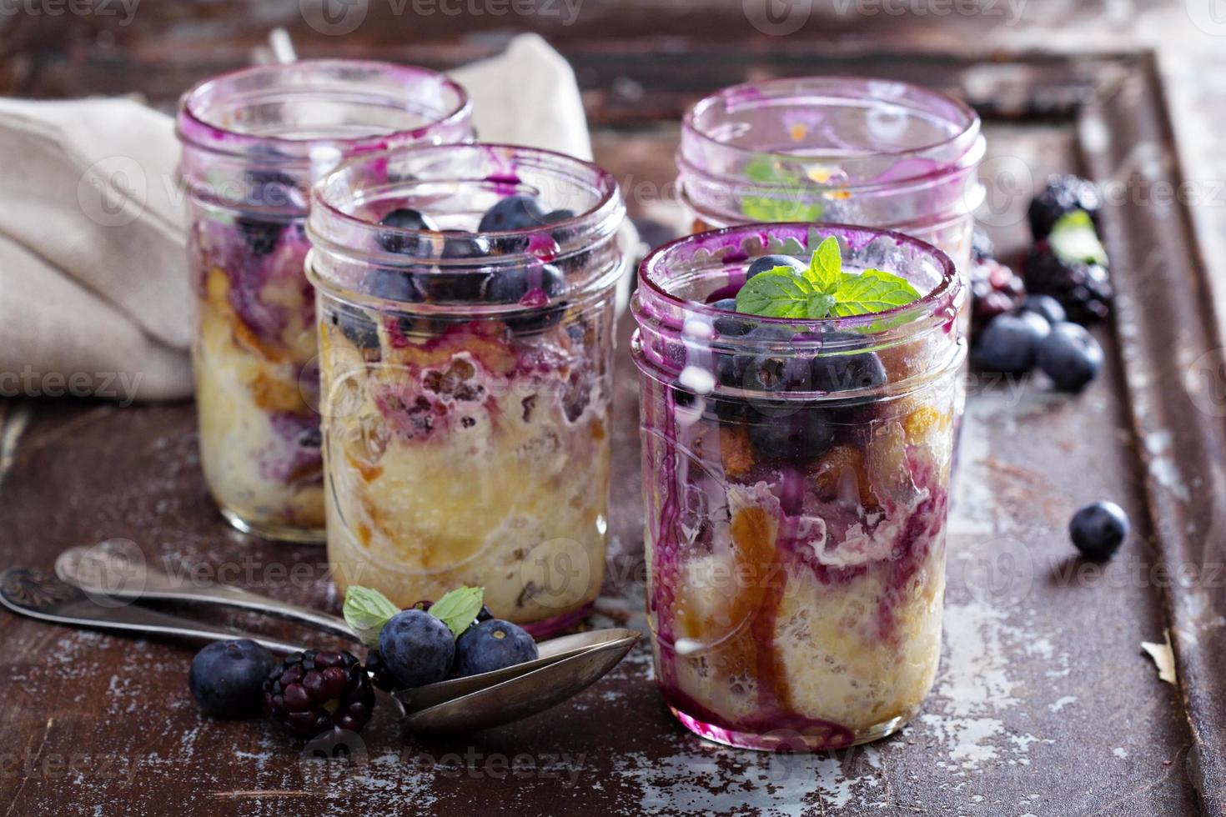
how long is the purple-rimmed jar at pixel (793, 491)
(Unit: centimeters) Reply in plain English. It measures roughly 10.7 cm.
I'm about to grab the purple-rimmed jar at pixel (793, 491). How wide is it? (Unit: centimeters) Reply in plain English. 6.2 cm or so.
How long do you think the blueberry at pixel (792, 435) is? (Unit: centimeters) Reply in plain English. Roughly 1.7 cm at its longest.
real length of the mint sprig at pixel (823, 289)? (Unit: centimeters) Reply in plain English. 3.6 cm, roughly.
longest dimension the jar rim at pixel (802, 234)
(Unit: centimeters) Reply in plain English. I'd guess 6.7 cm.
